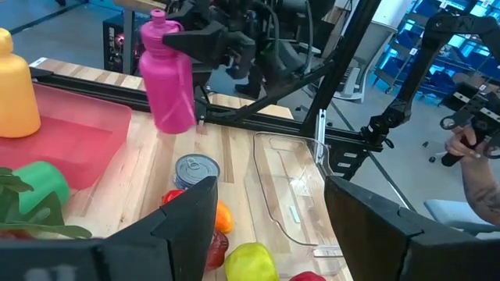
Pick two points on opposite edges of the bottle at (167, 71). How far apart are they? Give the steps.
Real size ≈ 6.7 cm
Edges: (144, 77), (191, 65)
Size in pixels = √((191 − 144)² + (77 − 65)²) = 49 px
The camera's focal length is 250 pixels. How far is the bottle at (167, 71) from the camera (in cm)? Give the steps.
Distance = focal length × real size / size in pixels = 250 × 6.7 / 49 = 34.2 cm
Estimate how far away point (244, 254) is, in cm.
33.3
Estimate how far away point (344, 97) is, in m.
2.311
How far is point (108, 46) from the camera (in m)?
2.156
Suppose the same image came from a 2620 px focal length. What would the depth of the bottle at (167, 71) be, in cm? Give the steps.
Distance = focal length × real size / size in pixels = 2620 × 6.7 / 49 = 358.2 cm
